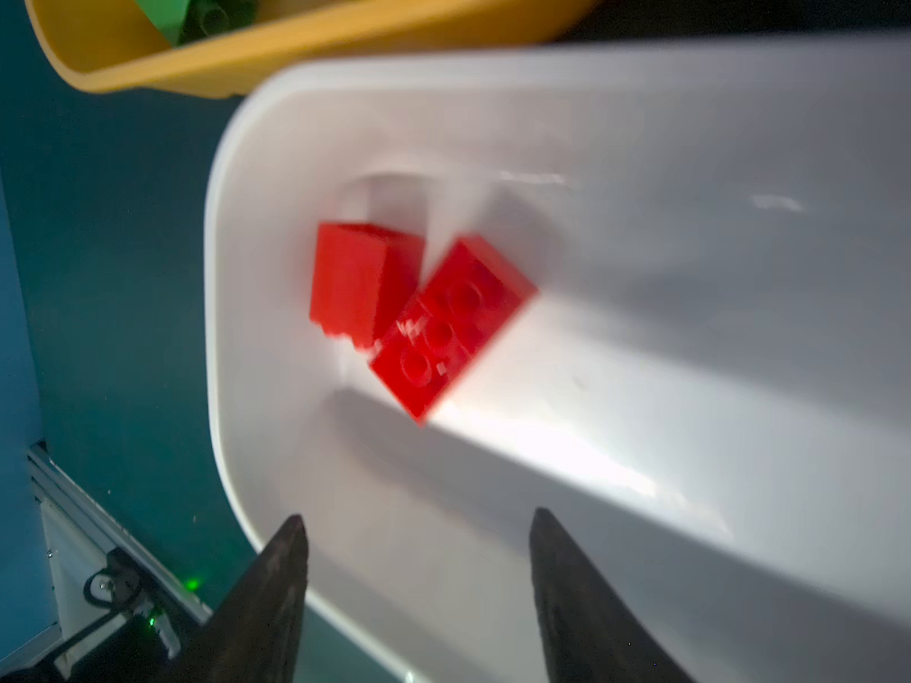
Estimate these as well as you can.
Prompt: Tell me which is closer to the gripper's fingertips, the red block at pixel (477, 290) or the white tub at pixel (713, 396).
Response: The red block.

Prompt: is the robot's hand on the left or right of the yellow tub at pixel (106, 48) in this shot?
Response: Right.

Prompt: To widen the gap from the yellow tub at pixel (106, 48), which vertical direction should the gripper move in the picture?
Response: Down.

